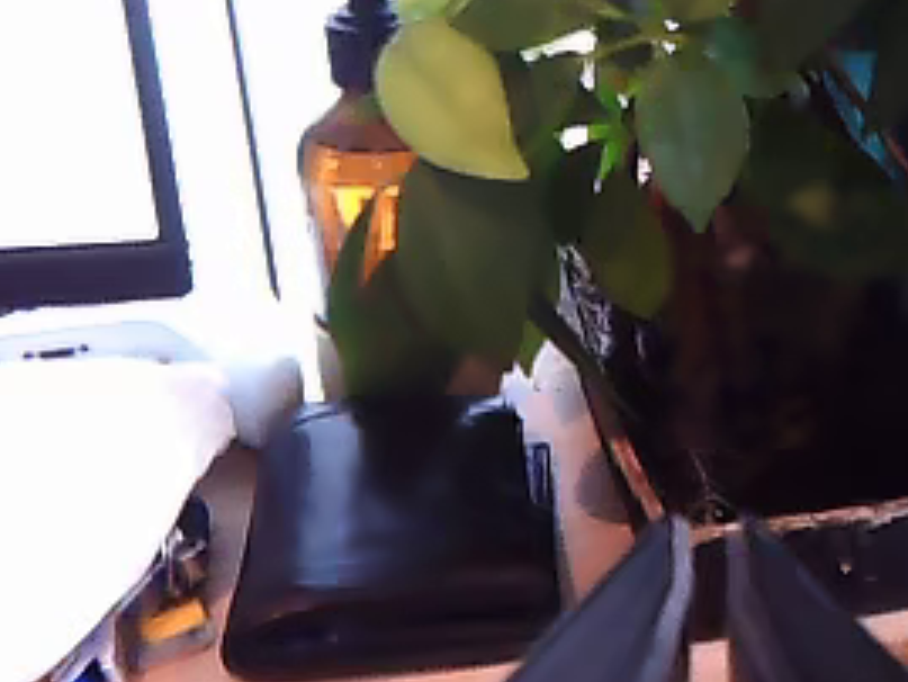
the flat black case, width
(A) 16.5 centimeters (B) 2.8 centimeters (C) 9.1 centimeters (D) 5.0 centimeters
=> C
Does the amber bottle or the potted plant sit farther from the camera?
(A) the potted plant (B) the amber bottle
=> B
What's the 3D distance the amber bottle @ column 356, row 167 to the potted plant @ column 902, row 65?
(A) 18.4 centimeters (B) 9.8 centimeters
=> A
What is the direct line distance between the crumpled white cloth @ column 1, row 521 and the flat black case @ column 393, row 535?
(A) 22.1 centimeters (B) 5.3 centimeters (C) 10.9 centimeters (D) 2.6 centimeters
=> C
